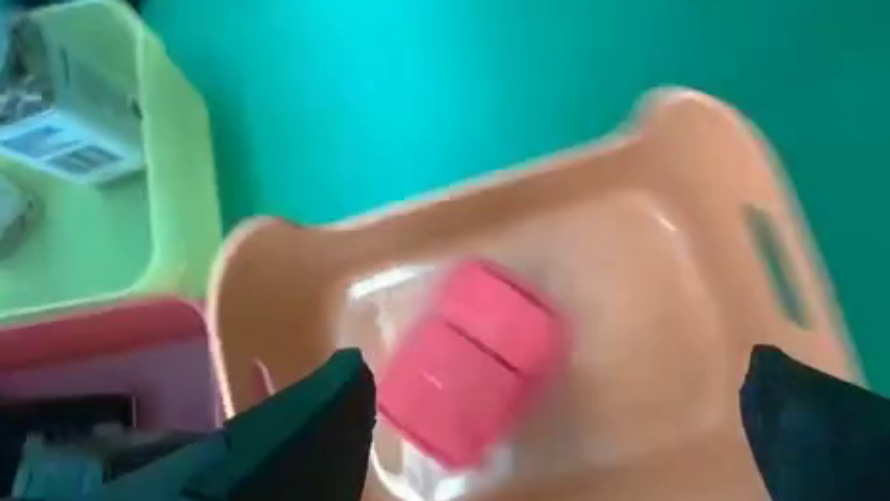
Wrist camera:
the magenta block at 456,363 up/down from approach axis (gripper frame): Down 1.6 inches.
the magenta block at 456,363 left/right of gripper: Left.
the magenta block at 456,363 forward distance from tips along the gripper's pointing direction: 3.3 inches.
